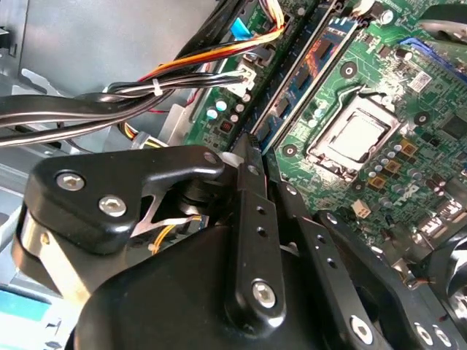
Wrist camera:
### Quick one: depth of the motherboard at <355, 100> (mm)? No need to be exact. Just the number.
212

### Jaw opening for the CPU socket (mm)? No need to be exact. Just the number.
63

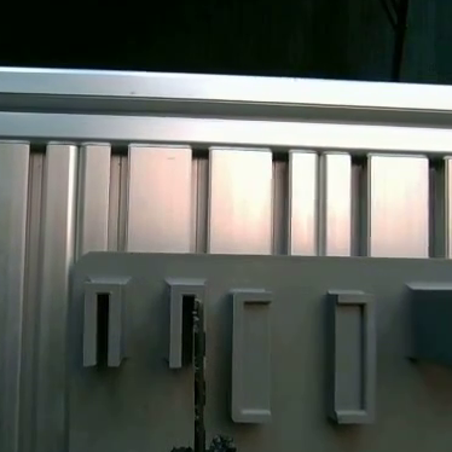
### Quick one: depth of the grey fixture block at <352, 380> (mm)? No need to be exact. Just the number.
215

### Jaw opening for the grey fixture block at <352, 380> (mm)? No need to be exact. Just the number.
20

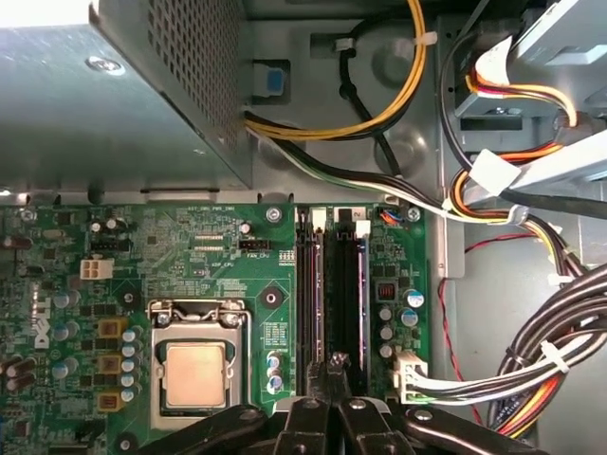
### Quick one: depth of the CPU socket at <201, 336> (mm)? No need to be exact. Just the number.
189

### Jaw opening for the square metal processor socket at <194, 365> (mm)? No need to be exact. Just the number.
30

